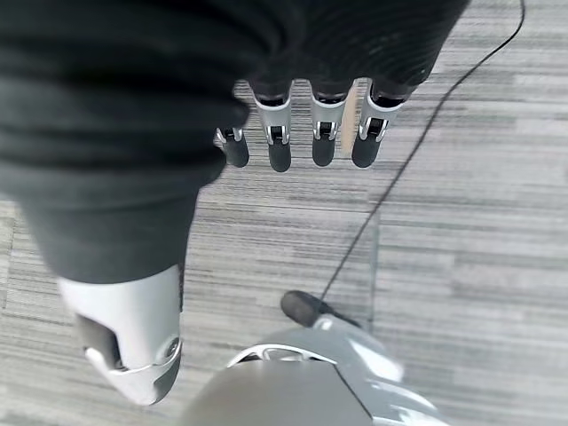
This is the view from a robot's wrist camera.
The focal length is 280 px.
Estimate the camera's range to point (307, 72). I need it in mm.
About 86 mm
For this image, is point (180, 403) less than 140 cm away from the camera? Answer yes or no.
Yes
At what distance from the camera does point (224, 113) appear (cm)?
About 6.9 cm
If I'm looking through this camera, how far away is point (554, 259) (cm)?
About 52.6 cm
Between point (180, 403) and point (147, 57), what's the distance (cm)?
About 76.0 cm
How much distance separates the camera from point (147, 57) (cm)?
About 4.9 cm
